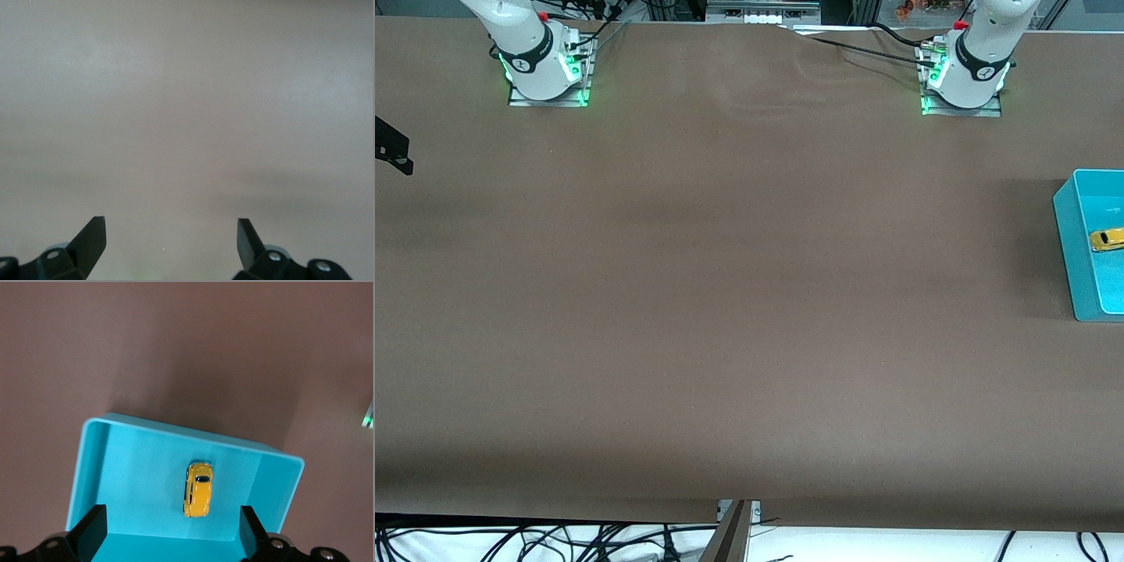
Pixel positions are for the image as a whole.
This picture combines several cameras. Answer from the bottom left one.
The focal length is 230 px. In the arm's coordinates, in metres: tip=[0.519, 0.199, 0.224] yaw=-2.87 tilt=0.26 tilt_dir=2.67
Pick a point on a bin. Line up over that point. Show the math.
Bin: pixel (87, 474)
Where the gripper would land: (155, 426)
Gap right in the image ≈ -0.106 m
Gap up in the image ≈ -0.052 m
Image right, in the arm's axes = (cos(yaw), sin(yaw)) = (cos(-2.87), sin(-2.87)) = (-0.963, -0.268)
Image up, in the arm's axes = (-sin(yaw), cos(yaw)) = (0.268, -0.963)
Move = gap right · image right + gap up · image up = -0.106 · (-0.963, -0.268) + (-0.052) · (0.268, -0.963) = (0.088, 0.078) m
New position = tip + move = (0.519, 0.199) + (0.088, 0.078) = (0.607, 0.277) m
Length of the move = √(0.088² + 0.078²) = 0.118 m
Lined up to begin with (within 0.02 m)? 0.118 ≥ 0.02, so no
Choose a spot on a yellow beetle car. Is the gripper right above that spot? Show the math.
Yellow beetle car: pixel (198, 489)
Where the gripper would land: (155, 426)
Gap right in the image ≈ 0.065 m
Gap up in the image ≈ -0.107 m
Image right, in the arm's axes = (cos(yaw), sin(yaw)) = (cos(-2.87), sin(-2.87)) = (-0.963, -0.268)
Image up, in the arm's axes = (-sin(yaw), cos(yaw)) = (0.268, -0.963)
Move = gap right · image right + gap up · image up = 0.065 · (-0.963, -0.268) + (-0.107) · (0.268, -0.963) = (-0.091, 0.086) m
New position = tip + move = (0.519, 0.199) + (-0.091, 0.086) = (0.428, 0.285) m
Length of the move = √((-0.091)² + 0.086²) = 0.125 m
Lined up (within 0.02 m)? 0.125 ≥ 0.02, so no
